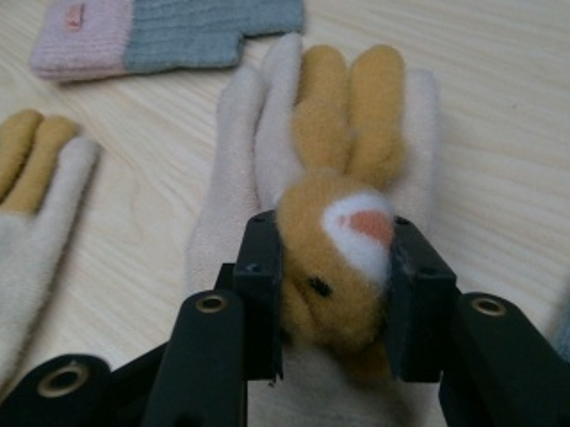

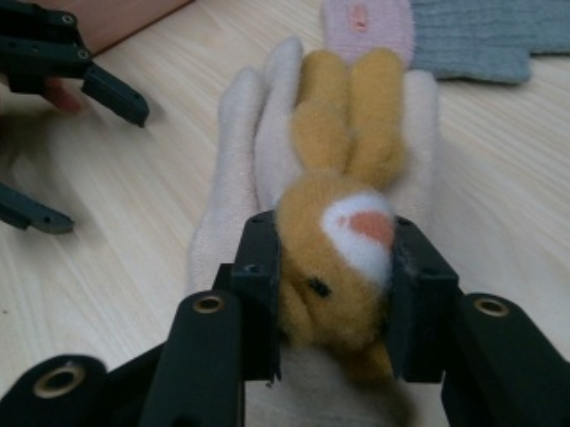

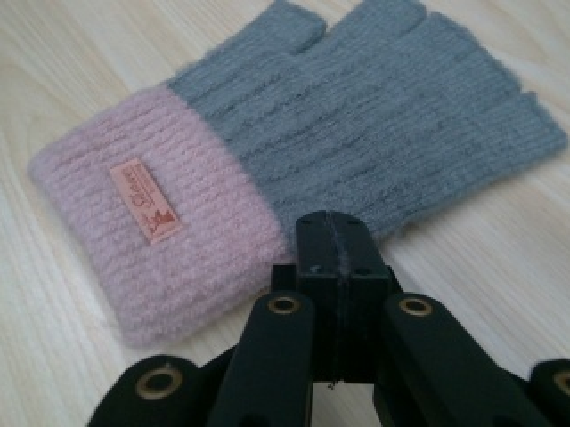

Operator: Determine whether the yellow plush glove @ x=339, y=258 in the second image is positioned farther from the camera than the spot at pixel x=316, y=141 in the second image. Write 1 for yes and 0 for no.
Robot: 0
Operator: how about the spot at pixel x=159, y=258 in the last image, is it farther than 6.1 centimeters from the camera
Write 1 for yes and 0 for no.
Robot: 1
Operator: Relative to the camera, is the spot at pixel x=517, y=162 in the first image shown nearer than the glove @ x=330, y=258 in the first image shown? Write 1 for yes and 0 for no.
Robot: 0
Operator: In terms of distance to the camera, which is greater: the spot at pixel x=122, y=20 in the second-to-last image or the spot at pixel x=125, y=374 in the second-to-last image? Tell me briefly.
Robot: That's the spot at pixel x=122, y=20 in the second-to-last image.
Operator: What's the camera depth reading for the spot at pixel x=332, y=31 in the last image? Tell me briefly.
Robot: The camera is 15.0 centimeters from the spot at pixel x=332, y=31 in the last image.
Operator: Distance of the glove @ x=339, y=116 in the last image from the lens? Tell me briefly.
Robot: Somewhere near 13.2 centimeters.
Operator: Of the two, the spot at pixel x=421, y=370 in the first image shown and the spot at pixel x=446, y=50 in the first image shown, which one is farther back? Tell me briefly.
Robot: The spot at pixel x=446, y=50 in the first image shown is more distant.
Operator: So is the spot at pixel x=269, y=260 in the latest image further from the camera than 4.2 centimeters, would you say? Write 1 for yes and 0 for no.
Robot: 1
